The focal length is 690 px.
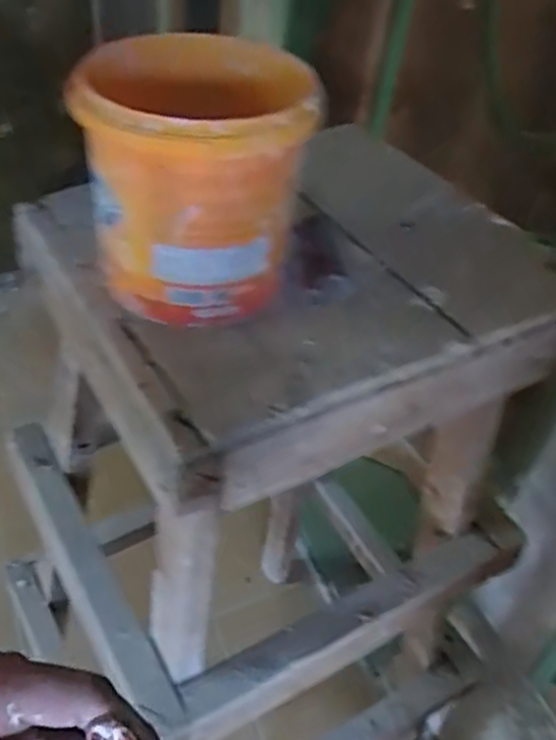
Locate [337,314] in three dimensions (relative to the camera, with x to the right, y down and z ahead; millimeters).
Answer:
(45, -43, 533)

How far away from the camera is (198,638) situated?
2.058 feet

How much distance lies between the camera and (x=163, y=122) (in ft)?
1.305

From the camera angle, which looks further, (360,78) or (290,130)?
(360,78)

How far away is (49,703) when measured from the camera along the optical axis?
24.3cm

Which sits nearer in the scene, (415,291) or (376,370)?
(376,370)

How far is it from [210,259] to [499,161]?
994 mm

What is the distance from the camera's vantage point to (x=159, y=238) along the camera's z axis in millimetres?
463

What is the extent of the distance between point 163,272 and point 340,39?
3.257 feet

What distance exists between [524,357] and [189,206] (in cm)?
30.5

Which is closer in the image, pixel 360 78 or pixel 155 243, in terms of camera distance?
pixel 155 243

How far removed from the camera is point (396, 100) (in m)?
1.272

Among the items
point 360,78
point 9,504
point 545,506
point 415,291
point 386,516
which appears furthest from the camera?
point 386,516

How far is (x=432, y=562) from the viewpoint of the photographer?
77.3cm

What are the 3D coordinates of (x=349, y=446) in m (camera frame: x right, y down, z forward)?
(0.052, 0.056, 0.516)

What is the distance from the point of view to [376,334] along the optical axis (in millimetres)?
529

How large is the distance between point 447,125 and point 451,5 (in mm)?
209

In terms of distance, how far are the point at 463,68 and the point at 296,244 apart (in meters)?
0.834

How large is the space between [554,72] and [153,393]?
3.523ft

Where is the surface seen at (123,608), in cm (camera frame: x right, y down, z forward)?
(-18.7, 28.6, 83.1)

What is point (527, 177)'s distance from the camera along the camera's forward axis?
1.297 metres

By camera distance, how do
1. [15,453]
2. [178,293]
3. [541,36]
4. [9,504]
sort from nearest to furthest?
1. [178,293]
2. [15,453]
3. [541,36]
4. [9,504]

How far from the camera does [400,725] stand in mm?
945
